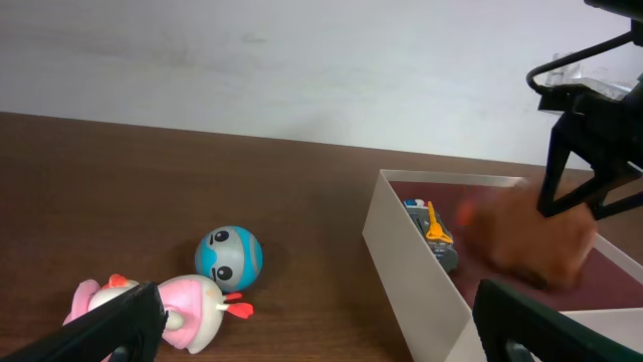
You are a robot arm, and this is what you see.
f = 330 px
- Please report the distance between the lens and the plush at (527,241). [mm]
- Approximately 309 millimeters.
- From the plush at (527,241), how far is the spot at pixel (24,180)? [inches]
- About 22.6 inches, straight-line.
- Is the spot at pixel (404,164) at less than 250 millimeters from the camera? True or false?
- False
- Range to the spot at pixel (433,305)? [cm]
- Depth: 24.1 centimeters.
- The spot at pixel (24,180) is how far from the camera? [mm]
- Its depth is about 398 millimeters.
